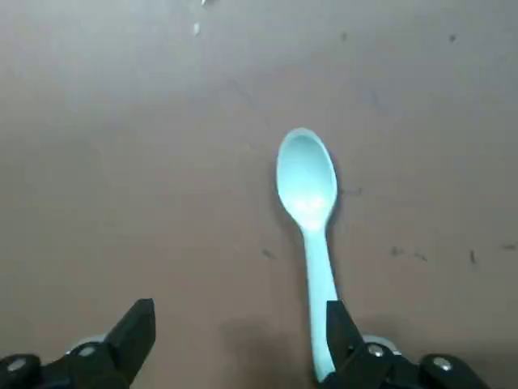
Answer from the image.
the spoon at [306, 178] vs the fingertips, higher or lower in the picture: higher
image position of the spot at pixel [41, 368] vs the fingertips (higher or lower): lower
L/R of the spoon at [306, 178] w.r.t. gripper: right
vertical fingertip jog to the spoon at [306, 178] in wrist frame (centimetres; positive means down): -6.1
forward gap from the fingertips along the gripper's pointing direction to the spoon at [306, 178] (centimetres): 3.2
